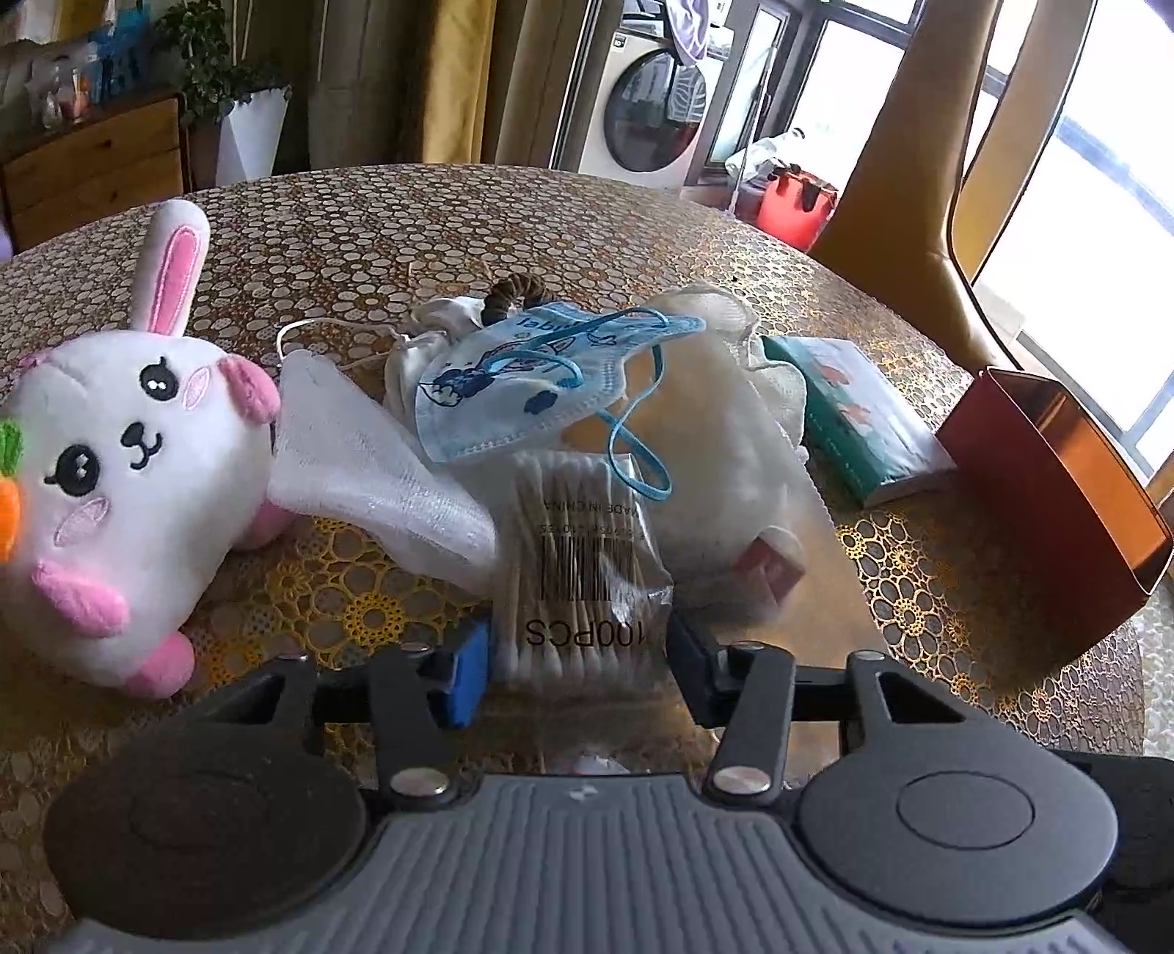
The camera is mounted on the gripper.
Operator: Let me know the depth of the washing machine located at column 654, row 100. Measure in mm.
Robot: 1468 mm
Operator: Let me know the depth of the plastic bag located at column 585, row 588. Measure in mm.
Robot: 153 mm
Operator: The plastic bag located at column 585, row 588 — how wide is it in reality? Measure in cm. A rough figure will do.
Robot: 5 cm
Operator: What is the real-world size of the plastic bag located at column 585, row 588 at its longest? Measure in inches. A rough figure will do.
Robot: 3 in
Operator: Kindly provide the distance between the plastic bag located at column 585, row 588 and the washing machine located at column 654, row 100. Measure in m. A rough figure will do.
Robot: 1.87 m
